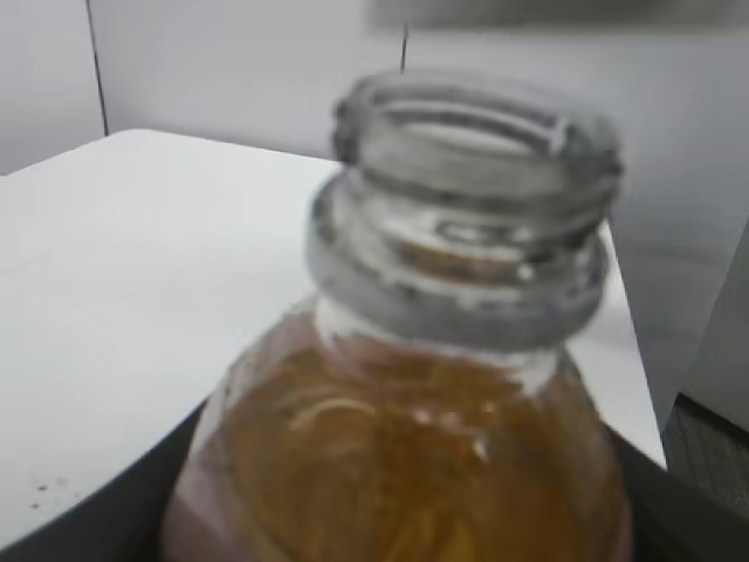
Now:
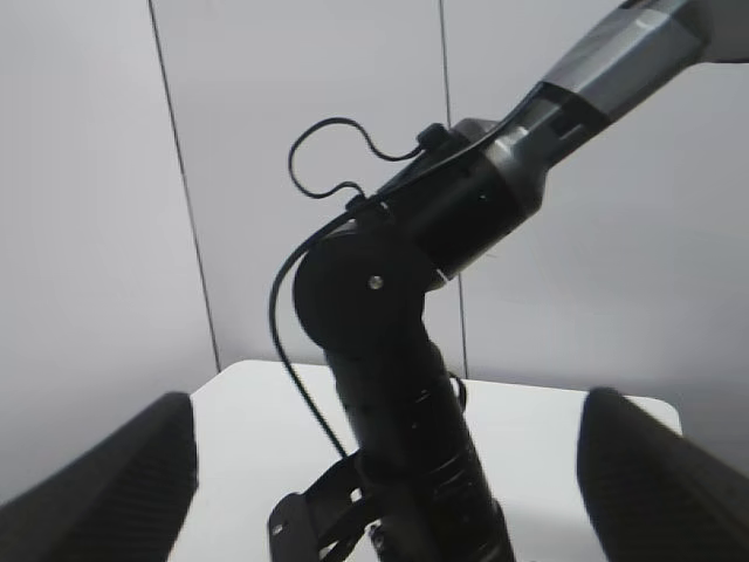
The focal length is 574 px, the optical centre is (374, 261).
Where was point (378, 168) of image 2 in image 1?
out of view
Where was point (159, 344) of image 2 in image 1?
[27, 87]
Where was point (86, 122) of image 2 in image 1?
out of view
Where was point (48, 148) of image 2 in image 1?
out of view
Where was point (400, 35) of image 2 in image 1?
out of view
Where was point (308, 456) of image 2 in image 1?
[208, 215]
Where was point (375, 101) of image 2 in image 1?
out of view
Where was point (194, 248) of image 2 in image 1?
out of view
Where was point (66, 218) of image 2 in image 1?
out of view
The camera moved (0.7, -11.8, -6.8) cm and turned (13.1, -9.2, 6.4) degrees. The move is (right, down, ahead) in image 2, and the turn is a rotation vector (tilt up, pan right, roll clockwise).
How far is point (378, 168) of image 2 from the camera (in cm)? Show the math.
In image 1: out of view, so can't triangulate
Depth by eye ≈ 73.7 cm
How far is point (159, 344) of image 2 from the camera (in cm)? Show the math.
In image 1: (27, 87)
Lens distortion: small
Without the rotation = (27, 87) rotated by (-13.1, 9.2, -6.4) degrees = (143, 261)
Disparity in y = 261 - 344 = -83 px
Pixels from centre = 261 - 261 = 0 px
Depth = (focal length · move down - pixels from centre · move ahead) / disparity = (574 · (-11.8) - 0 · (-6.8)) / (-83) = (-6773.2 - 0) / (-83) = -6773.2 / (-83) = 81.6 cm
